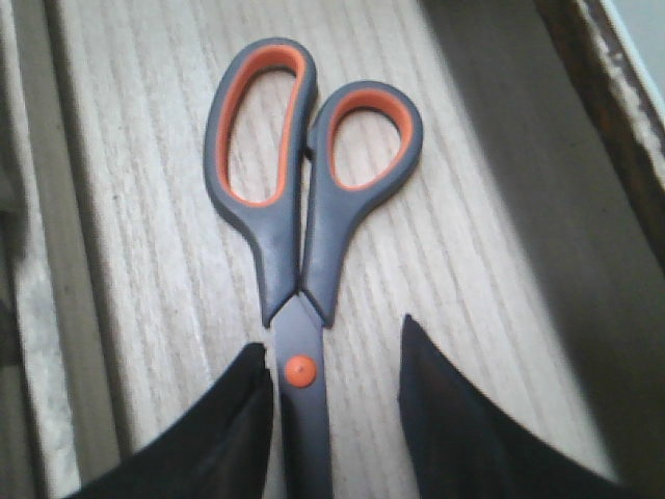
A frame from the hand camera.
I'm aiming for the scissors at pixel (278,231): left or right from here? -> Left
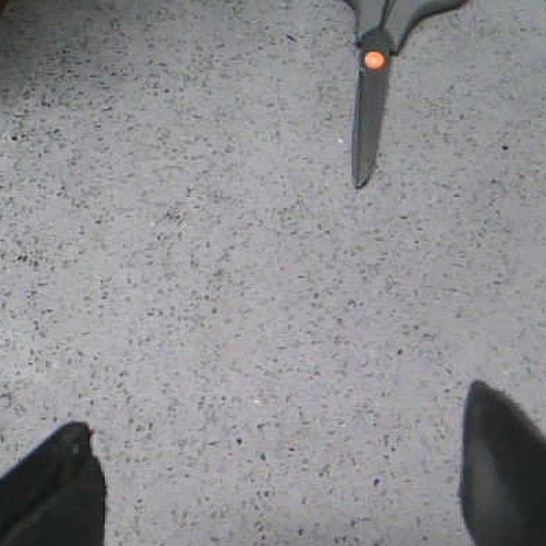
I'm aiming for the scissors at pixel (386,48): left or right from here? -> Right
